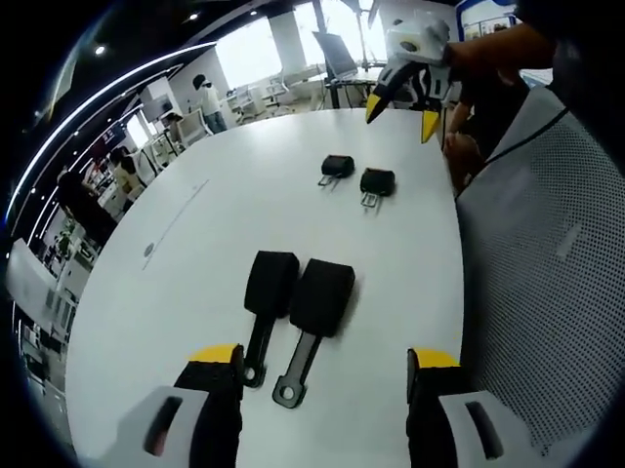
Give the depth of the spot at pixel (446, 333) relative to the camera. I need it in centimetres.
17.1
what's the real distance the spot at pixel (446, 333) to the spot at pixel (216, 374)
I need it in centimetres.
20.2
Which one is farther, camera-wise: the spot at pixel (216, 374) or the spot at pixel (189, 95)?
spot at pixel (189, 95)
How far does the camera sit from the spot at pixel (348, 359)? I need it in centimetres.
17.9
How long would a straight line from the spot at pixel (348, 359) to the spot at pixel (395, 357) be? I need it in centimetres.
4.6
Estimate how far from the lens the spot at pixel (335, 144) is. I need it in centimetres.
42.8
